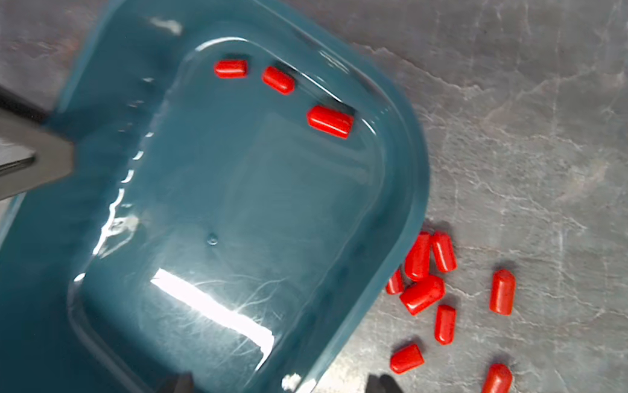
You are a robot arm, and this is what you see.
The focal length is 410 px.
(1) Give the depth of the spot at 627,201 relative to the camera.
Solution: 206 mm.
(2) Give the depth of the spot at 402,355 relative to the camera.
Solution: 228 mm.
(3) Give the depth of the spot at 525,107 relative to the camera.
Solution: 208 mm.
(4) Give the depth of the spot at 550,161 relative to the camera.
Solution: 209 mm.
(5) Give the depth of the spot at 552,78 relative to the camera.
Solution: 205 mm.
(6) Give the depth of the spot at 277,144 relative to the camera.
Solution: 228 mm.
